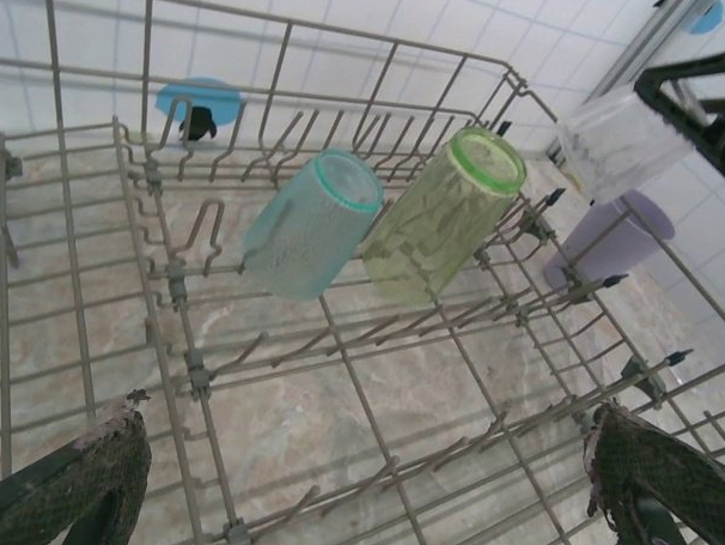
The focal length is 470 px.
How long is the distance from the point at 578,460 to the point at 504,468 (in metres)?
0.09

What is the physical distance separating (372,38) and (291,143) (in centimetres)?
15.3

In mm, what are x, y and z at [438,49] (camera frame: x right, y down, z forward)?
(89, -260, 546)

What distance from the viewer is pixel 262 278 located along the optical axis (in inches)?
13.51

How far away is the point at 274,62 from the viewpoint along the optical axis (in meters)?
0.50

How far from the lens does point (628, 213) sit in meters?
0.47

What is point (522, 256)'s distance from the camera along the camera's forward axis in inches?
23.15

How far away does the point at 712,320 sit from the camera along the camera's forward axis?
26.70 inches

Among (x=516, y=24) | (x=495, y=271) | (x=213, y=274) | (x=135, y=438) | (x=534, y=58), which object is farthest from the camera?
(x=534, y=58)

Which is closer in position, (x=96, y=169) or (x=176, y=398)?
(x=176, y=398)

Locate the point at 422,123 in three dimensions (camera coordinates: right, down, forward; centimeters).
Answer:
(8.6, -21.0, 66.4)

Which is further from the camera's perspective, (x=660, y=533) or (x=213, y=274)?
(x=213, y=274)

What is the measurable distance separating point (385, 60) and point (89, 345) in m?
0.43

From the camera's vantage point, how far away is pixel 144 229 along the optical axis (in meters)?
0.40

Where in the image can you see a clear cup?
(619, 141)

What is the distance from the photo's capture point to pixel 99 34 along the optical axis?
40.9cm

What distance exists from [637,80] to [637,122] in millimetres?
27

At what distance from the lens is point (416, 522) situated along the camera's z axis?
13.12 inches
